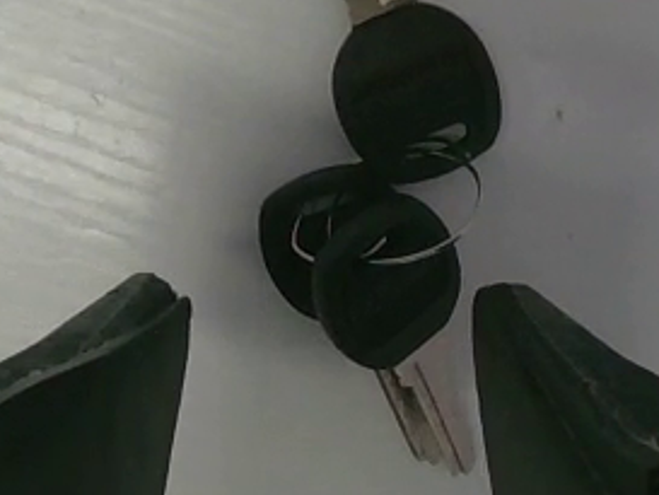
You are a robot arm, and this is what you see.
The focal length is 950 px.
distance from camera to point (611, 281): 18 centimeters
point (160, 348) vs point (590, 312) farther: point (590, 312)
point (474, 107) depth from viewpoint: 16 centimeters
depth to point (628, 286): 18 centimeters
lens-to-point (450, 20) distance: 15 centimeters
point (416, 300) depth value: 17 centimeters
